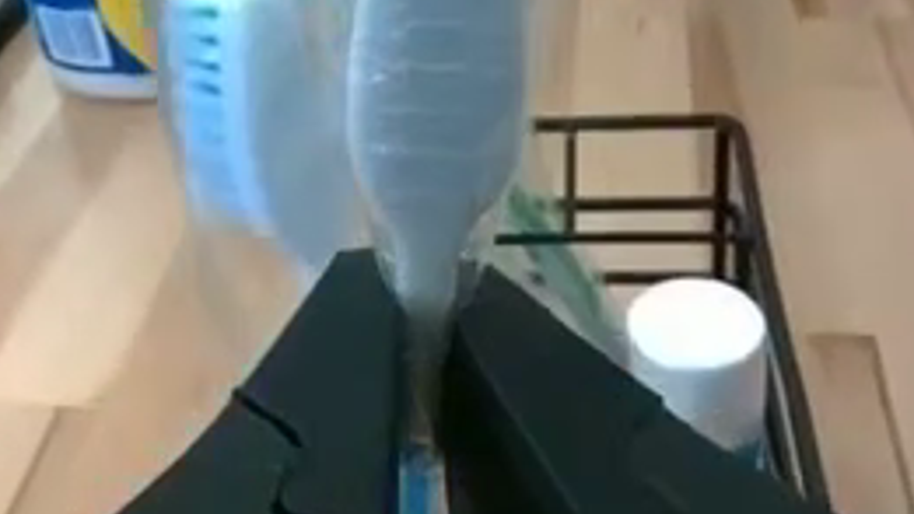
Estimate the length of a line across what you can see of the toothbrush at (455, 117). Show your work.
Real size: about 1.5 cm
Edges: (348, 117), (520, 117)
Size in the image = 520 - 348 = 172 px
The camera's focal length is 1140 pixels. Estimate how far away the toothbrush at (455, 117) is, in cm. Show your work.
Depth = focal length * real size / size in the image = 1140 * 1.5 / 172 = 9.9 cm
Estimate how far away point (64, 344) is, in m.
0.39
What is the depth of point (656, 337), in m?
0.18
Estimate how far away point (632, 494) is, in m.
0.06
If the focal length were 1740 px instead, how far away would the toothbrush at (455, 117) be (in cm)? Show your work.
Depth = focal length * real size / size in the image = 1740 * 1.5 / 172 = 15.2 cm
